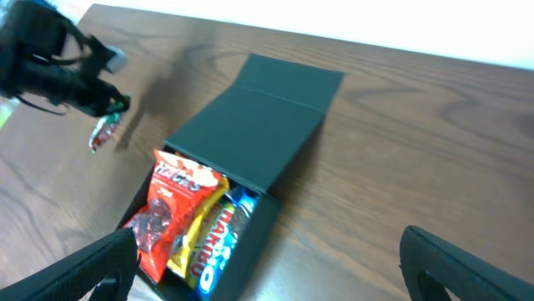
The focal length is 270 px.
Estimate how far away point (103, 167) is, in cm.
58.4
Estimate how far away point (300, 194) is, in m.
0.41
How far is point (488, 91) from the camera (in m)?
0.37
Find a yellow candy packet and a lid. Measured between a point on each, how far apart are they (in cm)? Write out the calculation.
Yellow candy packet: pixel (186, 242), depth ≈ 39.0 cm
Lid: pixel (245, 136), depth ≈ 42.3 cm
Gap across the image ≈ 17.4 cm
Depth gap = 42.3 − 39.0 = 3.3 cm
Straight-line distance = √(gap across the image² + depth gap²) = √(17.4² + 3.3²) = 17.7 cm
